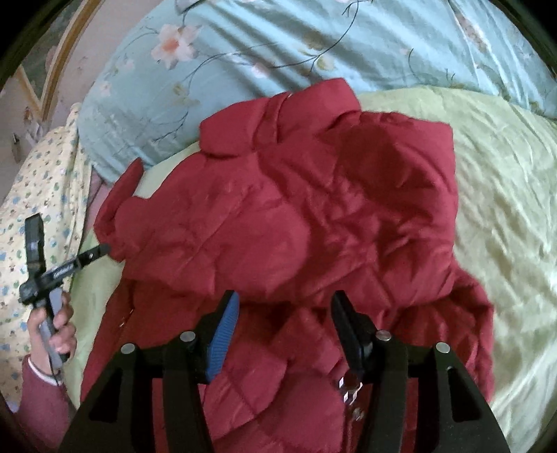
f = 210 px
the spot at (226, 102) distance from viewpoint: 33 cm
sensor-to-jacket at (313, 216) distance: 18 cm
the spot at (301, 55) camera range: 24 cm
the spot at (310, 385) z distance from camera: 12 cm
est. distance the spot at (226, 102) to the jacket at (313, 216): 30 cm
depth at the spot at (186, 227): 21 cm
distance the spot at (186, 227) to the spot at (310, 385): 19 cm
